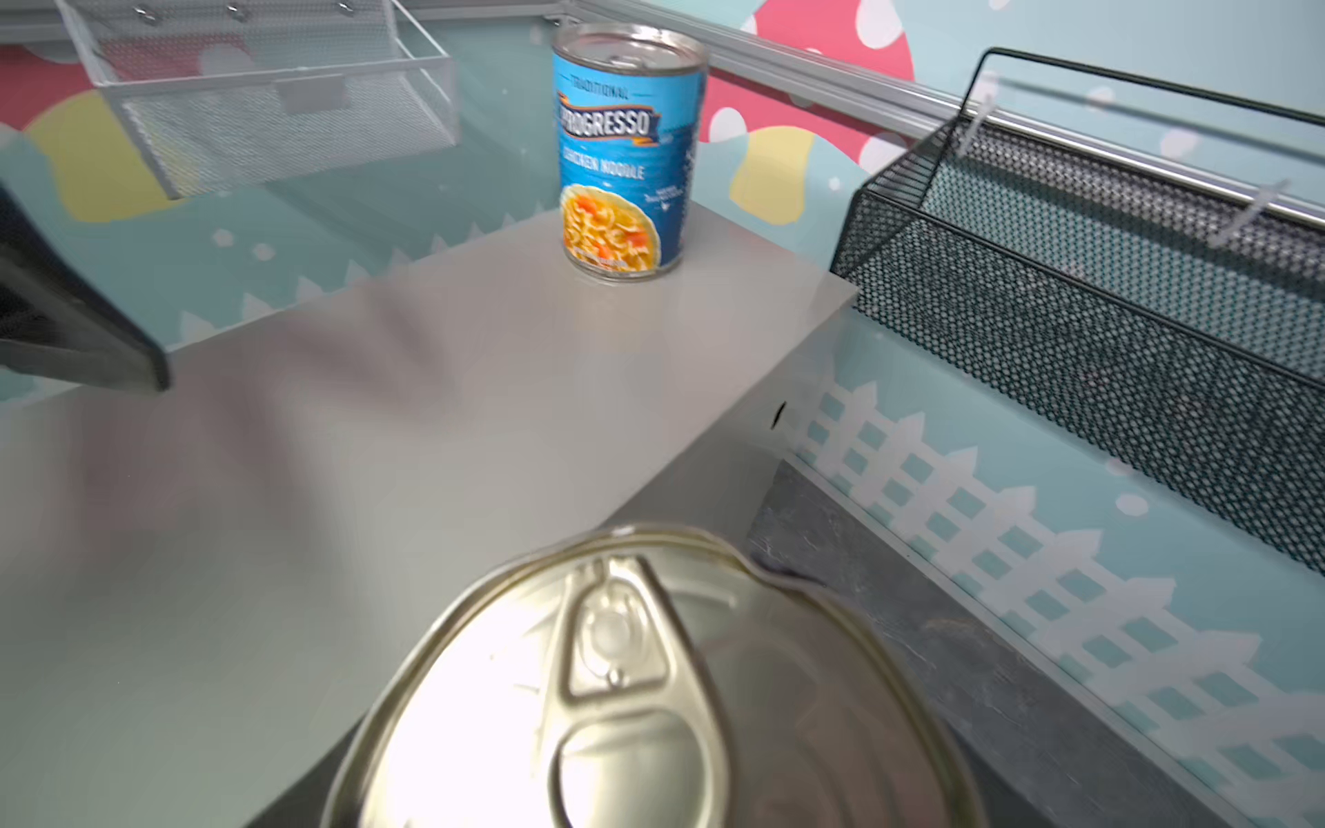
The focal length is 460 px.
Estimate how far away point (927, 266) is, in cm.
29.3
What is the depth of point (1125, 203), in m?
0.323
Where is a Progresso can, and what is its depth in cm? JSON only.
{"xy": [632, 73], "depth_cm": 22.7}
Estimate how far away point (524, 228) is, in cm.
33.4
